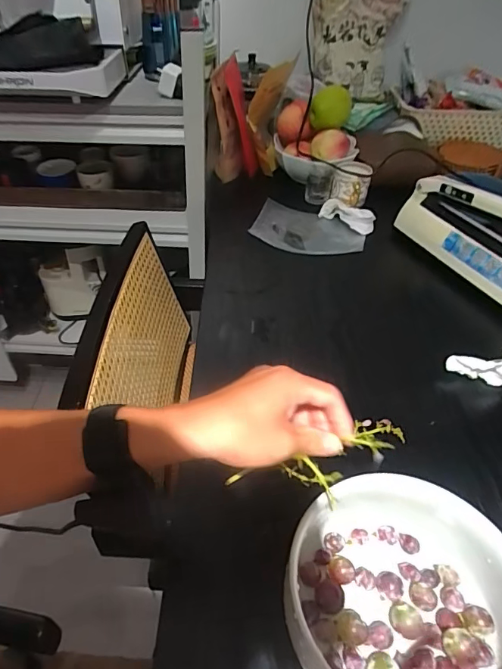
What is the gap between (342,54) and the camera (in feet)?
3.334

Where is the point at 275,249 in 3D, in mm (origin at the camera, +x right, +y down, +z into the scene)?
(39, -148, 777)

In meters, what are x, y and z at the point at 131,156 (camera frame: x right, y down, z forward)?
(-0.278, -0.408, 0.996)

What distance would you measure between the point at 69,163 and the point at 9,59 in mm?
291

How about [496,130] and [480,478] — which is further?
[496,130]

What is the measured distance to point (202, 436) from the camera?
0.322 metres

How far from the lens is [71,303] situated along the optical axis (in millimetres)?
1206

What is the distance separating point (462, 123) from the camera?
1.004 m

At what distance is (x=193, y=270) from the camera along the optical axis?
1042mm

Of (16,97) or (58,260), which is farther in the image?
(58,260)

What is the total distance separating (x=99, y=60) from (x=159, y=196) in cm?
28.5

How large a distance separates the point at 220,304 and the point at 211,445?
1.194 feet

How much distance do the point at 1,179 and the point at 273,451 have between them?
0.975 metres

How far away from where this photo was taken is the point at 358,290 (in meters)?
0.686

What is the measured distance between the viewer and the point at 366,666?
0.332 m

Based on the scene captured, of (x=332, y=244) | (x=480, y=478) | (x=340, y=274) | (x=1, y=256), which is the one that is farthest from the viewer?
(x=1, y=256)

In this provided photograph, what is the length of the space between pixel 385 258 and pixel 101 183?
2.075 feet

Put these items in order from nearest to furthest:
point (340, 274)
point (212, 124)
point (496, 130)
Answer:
point (340, 274), point (212, 124), point (496, 130)

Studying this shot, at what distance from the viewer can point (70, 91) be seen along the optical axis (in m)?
0.726

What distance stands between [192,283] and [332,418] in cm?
54.2

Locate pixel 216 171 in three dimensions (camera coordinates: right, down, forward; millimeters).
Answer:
(-79, -356, 968)

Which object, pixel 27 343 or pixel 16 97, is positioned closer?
pixel 16 97

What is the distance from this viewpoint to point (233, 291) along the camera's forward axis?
690 mm
